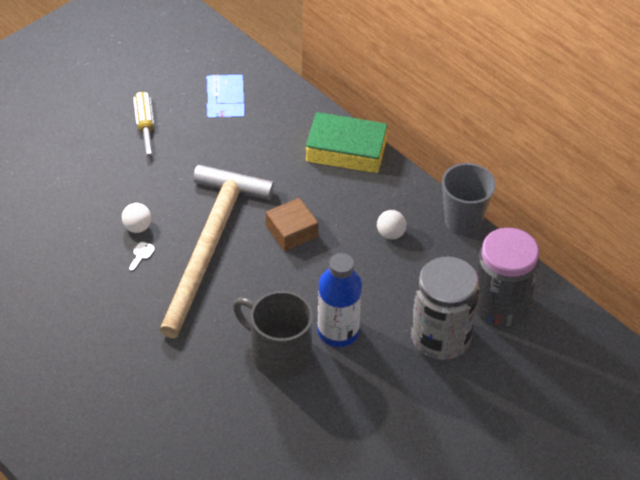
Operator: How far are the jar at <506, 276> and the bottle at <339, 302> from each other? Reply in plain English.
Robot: Around 0.7 feet, point to point.
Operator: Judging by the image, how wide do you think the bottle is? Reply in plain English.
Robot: My estimate is 0.2 feet.
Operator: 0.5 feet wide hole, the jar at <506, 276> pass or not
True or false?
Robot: true
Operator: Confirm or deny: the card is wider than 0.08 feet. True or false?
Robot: true
